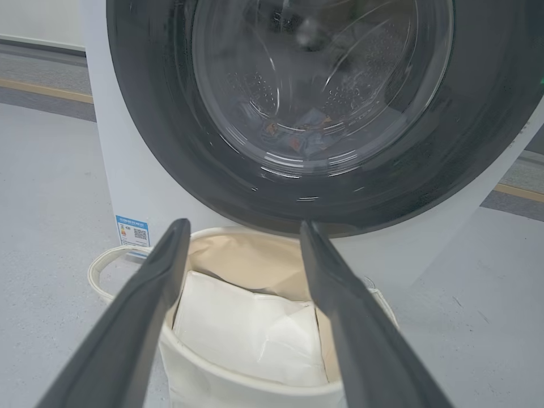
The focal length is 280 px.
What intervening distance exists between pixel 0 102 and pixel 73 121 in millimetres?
500

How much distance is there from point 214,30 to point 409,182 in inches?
12.90

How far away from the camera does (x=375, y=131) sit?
0.41 meters

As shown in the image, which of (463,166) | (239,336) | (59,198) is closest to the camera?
(463,166)

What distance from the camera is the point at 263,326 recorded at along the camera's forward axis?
0.51m

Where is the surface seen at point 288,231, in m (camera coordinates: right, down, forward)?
(0.025, 0.044, 0.447)

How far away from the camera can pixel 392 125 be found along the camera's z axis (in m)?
0.39

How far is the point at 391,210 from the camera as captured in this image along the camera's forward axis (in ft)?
1.35

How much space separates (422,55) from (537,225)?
3.839 ft

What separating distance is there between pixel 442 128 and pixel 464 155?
0.04 meters

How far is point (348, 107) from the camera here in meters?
0.41

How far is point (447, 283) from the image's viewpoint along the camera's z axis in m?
0.80

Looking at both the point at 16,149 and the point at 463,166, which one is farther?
the point at 16,149

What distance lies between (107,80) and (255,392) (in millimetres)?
444

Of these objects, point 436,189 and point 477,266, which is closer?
point 436,189

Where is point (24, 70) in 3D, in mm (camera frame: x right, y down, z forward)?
(-1175, -636, 1195)

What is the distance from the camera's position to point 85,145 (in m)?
1.02

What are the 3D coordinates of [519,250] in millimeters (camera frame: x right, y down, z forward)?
(832, 156, 967)

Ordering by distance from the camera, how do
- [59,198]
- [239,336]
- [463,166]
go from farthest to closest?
1. [59,198]
2. [239,336]
3. [463,166]

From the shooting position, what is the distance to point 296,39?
1.194 feet

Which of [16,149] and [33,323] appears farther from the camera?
[16,149]

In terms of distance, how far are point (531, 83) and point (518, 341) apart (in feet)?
2.25

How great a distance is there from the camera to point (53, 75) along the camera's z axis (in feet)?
3.98
